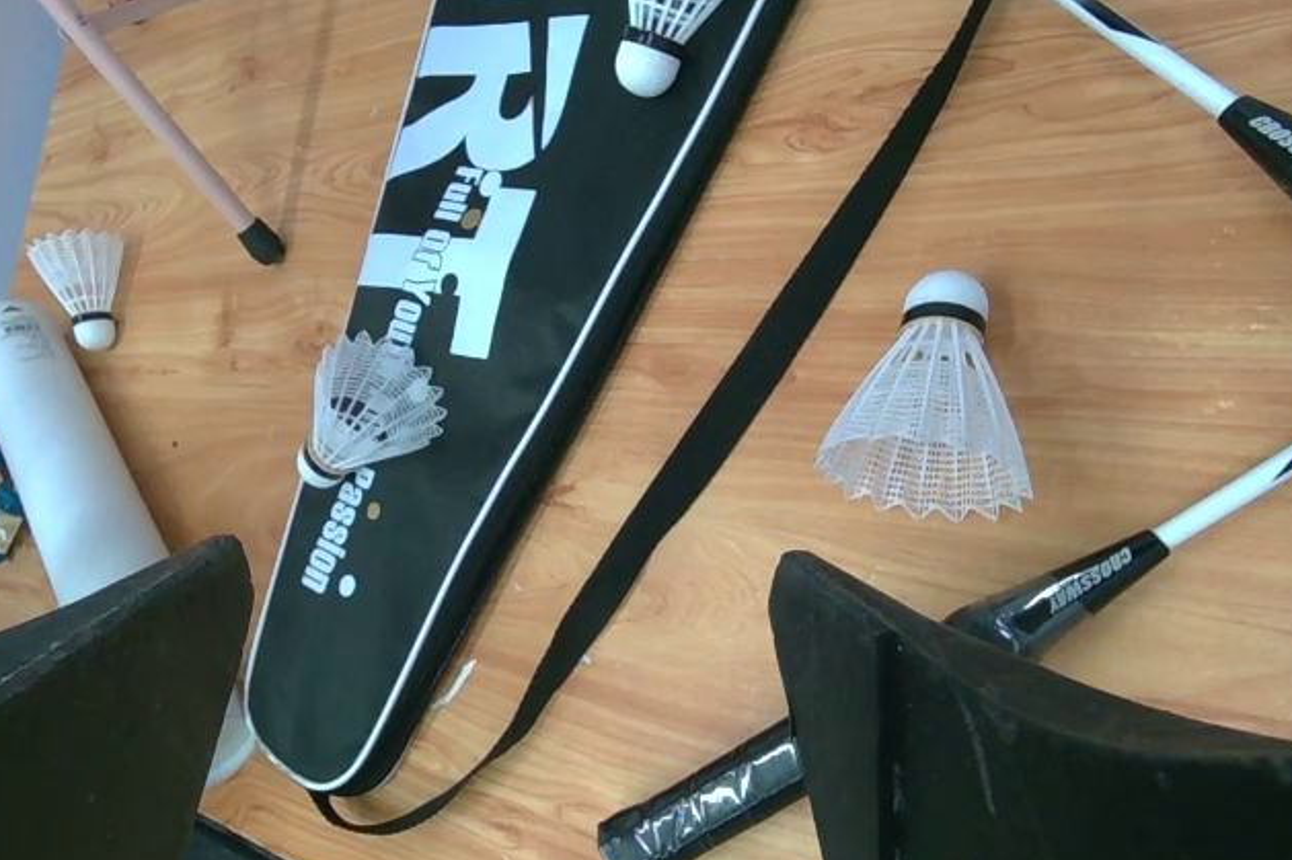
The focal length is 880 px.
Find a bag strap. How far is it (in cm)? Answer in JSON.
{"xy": [795, 313], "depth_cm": 33.7}
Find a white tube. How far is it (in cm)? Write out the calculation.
Pixel: (93, 530)
Edge pixels: (9, 464), (103, 418)
Apparent size = sqrt((103 - 9)**2 + (464 - 418)**2) = 105 px
Real size ~ 6.3 cm
Distance = focal length * real size / apparent size = 880 * 6.3 / 105 = 52.8 cm
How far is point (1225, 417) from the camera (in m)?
0.257
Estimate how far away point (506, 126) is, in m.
0.428
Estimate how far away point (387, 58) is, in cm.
50.7
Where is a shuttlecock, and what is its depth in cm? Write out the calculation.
Pixel: (923, 448)
Edge pixels: (832, 427), (998, 388)
Apparent size = sqrt((998 - 832)**2 + (427 - 388)**2) = 171 px
Real size ~ 4.9 cm
Distance = focal length * real size / apparent size = 880 * 4.9 / 171 = 25.2 cm
